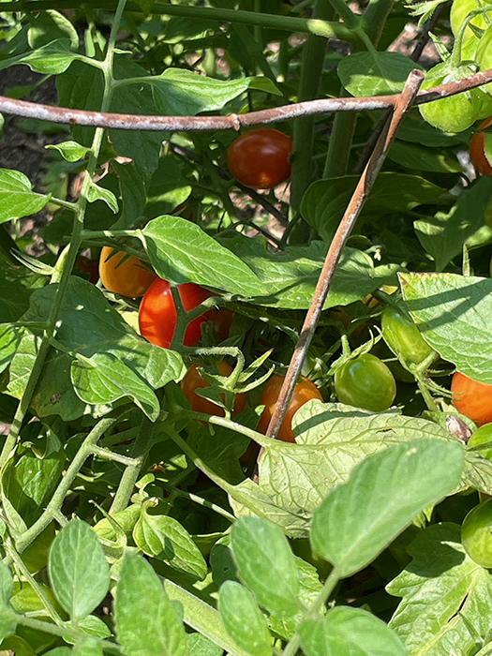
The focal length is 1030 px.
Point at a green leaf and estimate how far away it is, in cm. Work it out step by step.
Position in the image: (305, 273)
Edges: (220, 241), (380, 284)
Apparent size = sqrt((380 - 220)^2 + (284 - 241)^2) = 166 px
Real size ≈ 6.1 cm
Depth = focal length * real size / apparent size = 1030 * 6.1 / 166 = 37.8 cm
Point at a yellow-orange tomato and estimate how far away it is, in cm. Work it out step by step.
Position in the image: (294, 404)
Edges: (264, 432), (305, 378)
Apparent size = sqrt((305 - 264)^2 + (432 - 378)^2) = 68 px
Real size ≈ 2.6 cm
Depth = focal length * real size / apparent size = 1030 * 2.6 / 68 = 39.4 cm
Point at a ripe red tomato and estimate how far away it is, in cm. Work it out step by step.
Position in the image: (168, 314)
Edges: (140, 326), (213, 293)
Apparent size = sqrt((213 - 140)^2 + (326 - 293)^2) = 80 px
Real size ≈ 3.1 cm
Depth = focal length * real size / apparent size = 1030 * 3.1 / 80 = 39.9 cm
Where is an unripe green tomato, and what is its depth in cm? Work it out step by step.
Position in the image: (451, 105)
Edges: (442, 62), (457, 131)
Apparent size = sqrt((457 - 442)^2 + (131 - 62)^2) = 71 px
Real size ≈ 2.3 cm
Depth = focal length * real size / apparent size = 1030 * 2.3 / 71 = 33.4 cm
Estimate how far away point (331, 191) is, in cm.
41.4
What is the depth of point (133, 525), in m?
0.350
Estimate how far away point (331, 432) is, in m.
0.356
